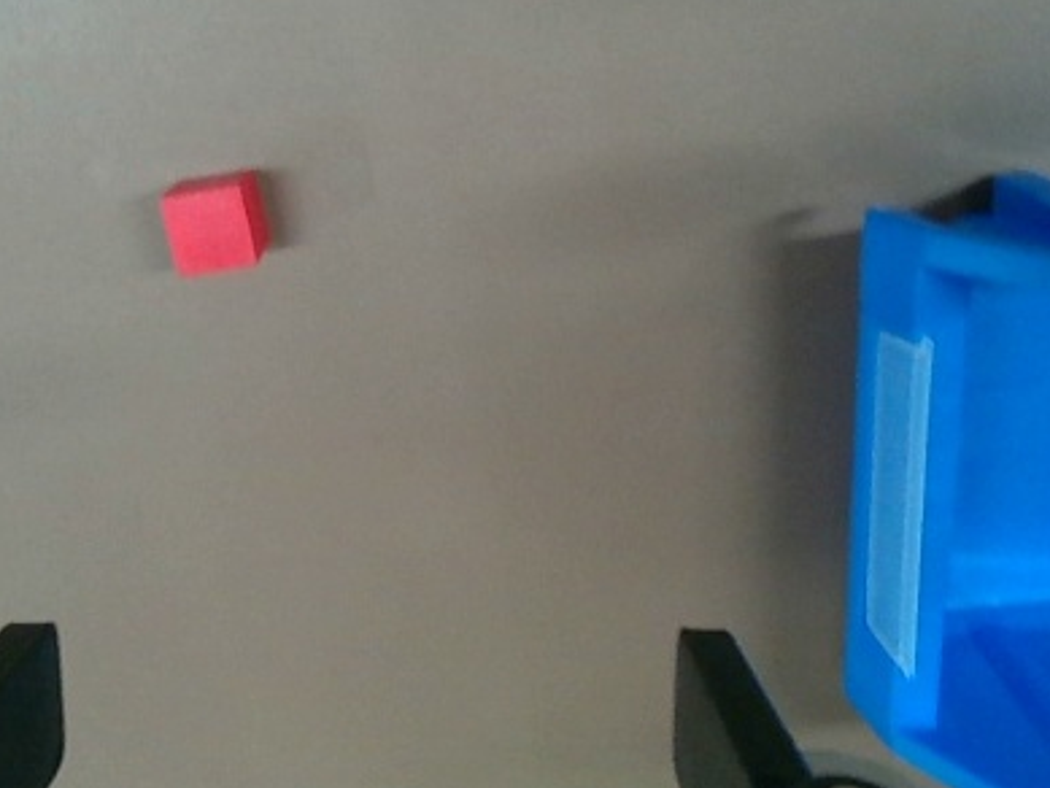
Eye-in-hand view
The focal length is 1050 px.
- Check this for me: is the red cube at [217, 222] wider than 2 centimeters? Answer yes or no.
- yes
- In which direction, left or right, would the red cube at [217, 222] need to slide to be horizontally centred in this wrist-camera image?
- right
